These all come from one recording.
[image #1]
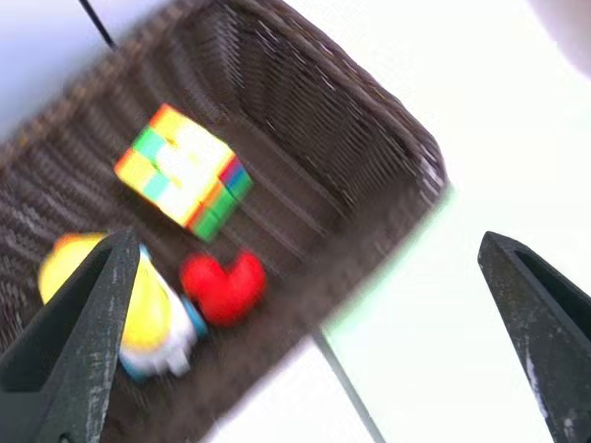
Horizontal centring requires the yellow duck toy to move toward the right.
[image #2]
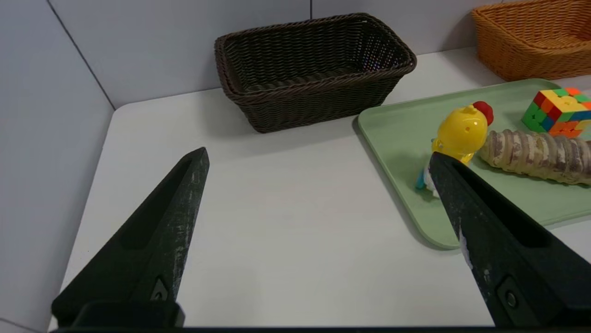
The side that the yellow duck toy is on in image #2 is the right.
